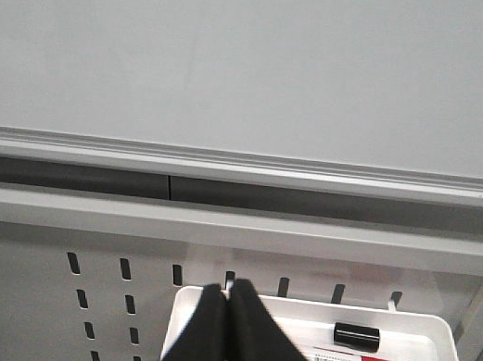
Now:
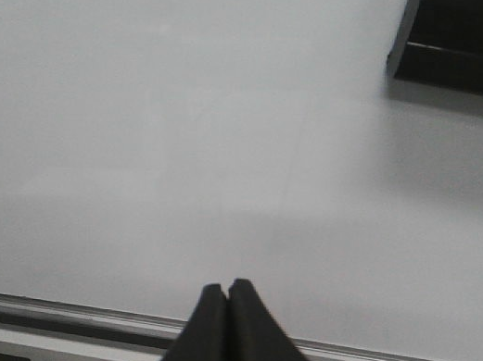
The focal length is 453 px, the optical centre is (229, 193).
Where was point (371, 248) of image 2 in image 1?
[287, 1]
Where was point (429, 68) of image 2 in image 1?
out of view
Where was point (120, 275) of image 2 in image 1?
out of view
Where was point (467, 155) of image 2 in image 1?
out of view
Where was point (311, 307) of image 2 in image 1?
[210, 100]
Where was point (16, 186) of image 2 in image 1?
out of view
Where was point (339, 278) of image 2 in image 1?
[246, 52]
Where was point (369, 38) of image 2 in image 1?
out of view
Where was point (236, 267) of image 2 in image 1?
[113, 40]
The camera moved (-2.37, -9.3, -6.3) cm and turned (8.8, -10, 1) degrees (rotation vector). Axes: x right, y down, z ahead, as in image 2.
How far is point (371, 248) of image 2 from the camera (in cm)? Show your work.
In image 1: (287, 1)
Lens distortion: small
With the camera's turn undone = (287, 1) rotated by (-8.8, 10, -1) degrees = (362, 72)
Disparity in y = 72 - 248 = -176 px
Pixels from centre = 72 - 193 = -121 px
Depth = (focal length * move down - pixels from centre * move ahead) / disparity = (453 * (-9.3) - (-121) * (-6.3)) / (-176) = (-4212.9 - 762.3) / (-176) = -4975.2 / (-176) = 28.3 cm
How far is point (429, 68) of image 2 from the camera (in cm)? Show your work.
In image 1: out of view, so can't triangulate
Estimated depth ≈ 20.2 cm
